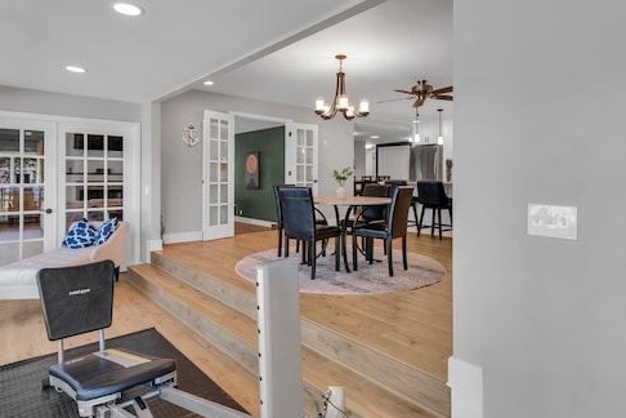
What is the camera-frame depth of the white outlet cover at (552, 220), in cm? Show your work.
Edge pixels: (526, 220), (577, 223)
Actual size across the line of sight ≈ 19.6 cm
Size in the image = √((577 − 526)² + (223 − 220)²) = 51 px
Focal length ≈ 390 px
Depth = focal length × actual size ÷ size in the image = 390 × 19.6 ÷ 51 = 149.9 cm
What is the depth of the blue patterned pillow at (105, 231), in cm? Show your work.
Edge pixels: (116, 217), (95, 244)
Actual size across the line of sight ≈ 41.0 cm
Size in the image = √((116 − 95)² + (244 − 217)²) = 34 px
Depth = focal length × actual size ÷ size in the image = 390 × 41.0 ÷ 34 = 470.3 cm
